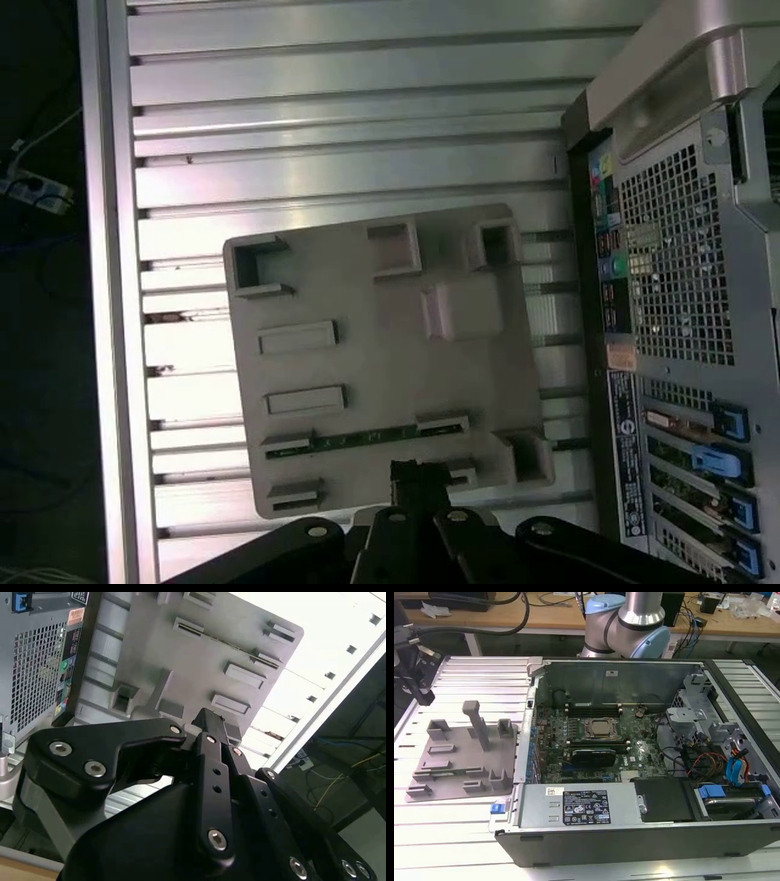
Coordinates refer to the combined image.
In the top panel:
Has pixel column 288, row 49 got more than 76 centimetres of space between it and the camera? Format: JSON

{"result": false}

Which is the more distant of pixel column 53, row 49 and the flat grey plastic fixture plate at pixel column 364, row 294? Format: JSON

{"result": "pixel column 53, row 49"}

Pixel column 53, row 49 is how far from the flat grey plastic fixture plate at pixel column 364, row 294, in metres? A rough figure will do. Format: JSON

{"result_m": 1.32}

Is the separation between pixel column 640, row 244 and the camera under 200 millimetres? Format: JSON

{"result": false}

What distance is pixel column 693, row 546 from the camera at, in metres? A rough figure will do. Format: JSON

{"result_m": 0.28}

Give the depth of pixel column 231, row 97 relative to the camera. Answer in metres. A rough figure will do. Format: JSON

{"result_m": 0.37}

